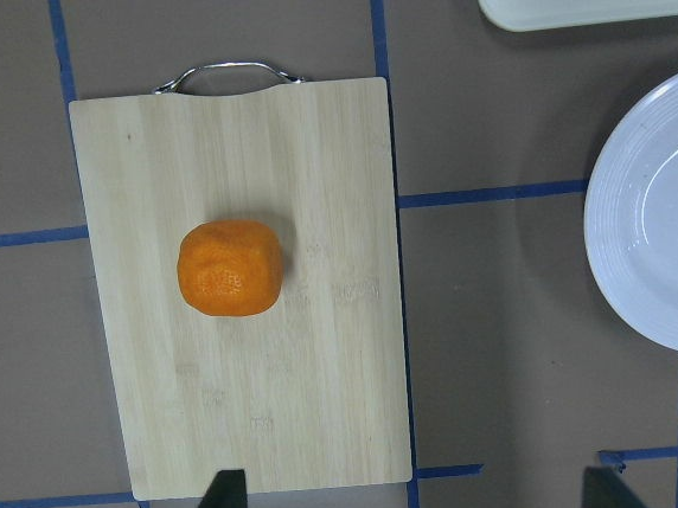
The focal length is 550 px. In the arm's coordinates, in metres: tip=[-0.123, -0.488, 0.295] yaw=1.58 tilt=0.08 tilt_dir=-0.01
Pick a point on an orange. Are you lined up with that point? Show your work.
Orange: pixel (230, 259)
Where the gripper would land: (383, 291)
Gap right in the picture ~ -0.106 m
Gap up in the picture ~ 0.036 m
Picture right, in the arm's axes = (cos(yaw), sin(yaw)) = (cos(1.58), sin(1.58)) = (-0.009, 1.000)
Picture up, in the arm's axes = (-sin(yaw), cos(yaw)) = (-1.000, -0.009)
Move = gap right * picture right + gap up * picture up = -0.106 * (-0.009, 1.000) + 0.036 * (-1.000, -0.009) = (-0.035, -0.106) m
Target = tip + move = (-0.123, -0.488) + (-0.035, -0.106) = (-0.158, -0.594) m
Distance to move = sqrt((-0.035)**2 + (-0.106)**2) = 0.112 m
Lined up (within 0.02 m)? 0.112 >= 0.02, so no
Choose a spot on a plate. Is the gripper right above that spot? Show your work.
Plate: pixel (665, 188)
Where the gripper would land: (383, 291)
Gap right in the picture ~ 0.223 m
Gap up in the picture ~ 0.079 m
Picture right, in the arm's axes = (cos(yaw), sin(yaw)) = (cos(1.58), sin(1.58)) = (-0.009, 1.000)
Picture up, in the arm's axes = (-sin(yaw), cos(yaw)) = (-1.000, -0.009)
Move = gap right * picture right + gap up * picture up = 0.223 * (-0.009, 1.000) + 0.079 * (-1.000, -0.009) = (-0.081, 0.222) m
Target = tip + move = (-0.123, -0.488) + (-0.081, 0.222) = (-0.204, -0.266) m
Distance to move = sqrt((-0.081)**2 + 0.222**2) = 0.236 m
Lined up (within 0.02 m)? 0.236 >= 0.02, so no
